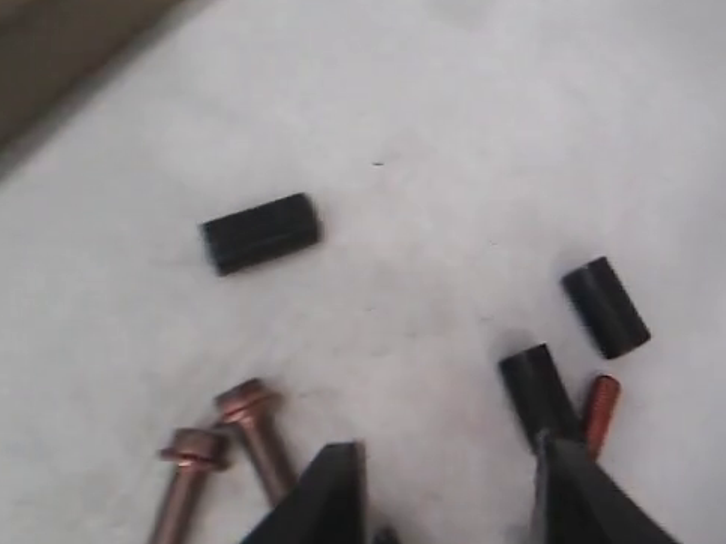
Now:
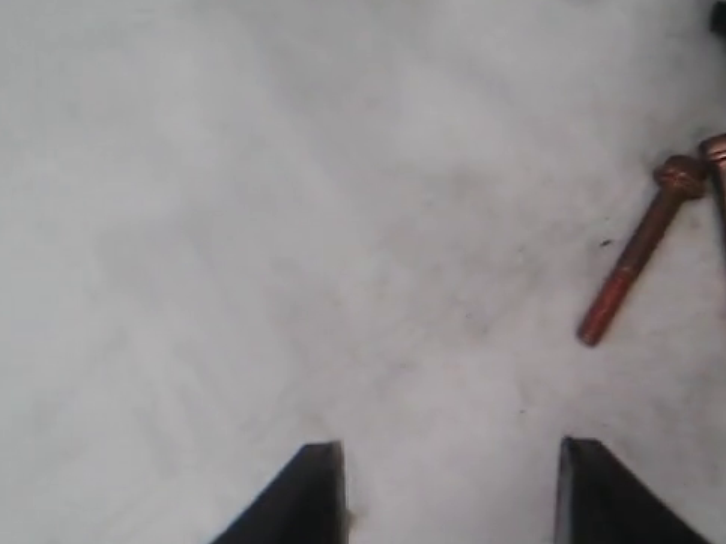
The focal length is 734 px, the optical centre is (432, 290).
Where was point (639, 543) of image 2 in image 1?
on the gripper
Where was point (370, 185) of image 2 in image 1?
out of view
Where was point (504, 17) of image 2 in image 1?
out of view
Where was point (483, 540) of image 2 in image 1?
out of view
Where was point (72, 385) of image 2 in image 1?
out of view
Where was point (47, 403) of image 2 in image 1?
out of view
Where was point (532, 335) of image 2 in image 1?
out of view
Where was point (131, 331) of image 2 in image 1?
out of view
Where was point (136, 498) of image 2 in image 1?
out of view
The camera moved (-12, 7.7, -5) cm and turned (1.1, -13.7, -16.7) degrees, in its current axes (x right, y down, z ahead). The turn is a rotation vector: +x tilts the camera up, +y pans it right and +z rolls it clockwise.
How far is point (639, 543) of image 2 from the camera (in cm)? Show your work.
Match in image 1: it moves with the camera, so can't triangulate
Depth ≈ 8.4 cm
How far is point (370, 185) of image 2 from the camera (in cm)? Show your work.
Match in image 1: out of view, so can't triangulate
Depth ≈ 27.3 cm
